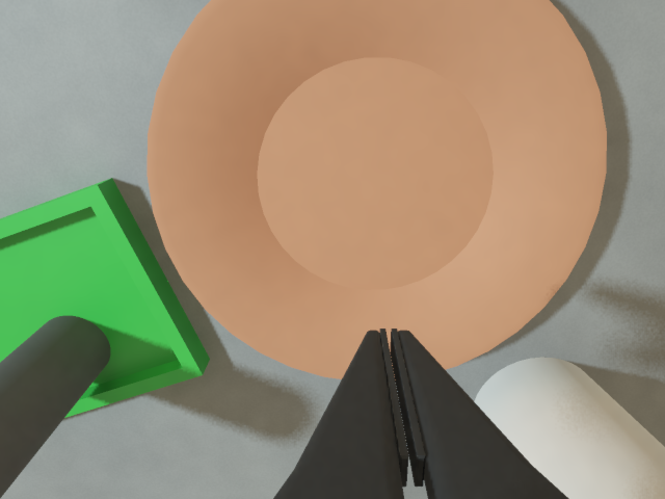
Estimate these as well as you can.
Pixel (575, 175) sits 14.7 cm from the camera.
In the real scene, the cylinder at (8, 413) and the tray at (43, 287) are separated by 5.4 cm, point to point.
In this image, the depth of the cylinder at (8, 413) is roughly 13.8 cm.
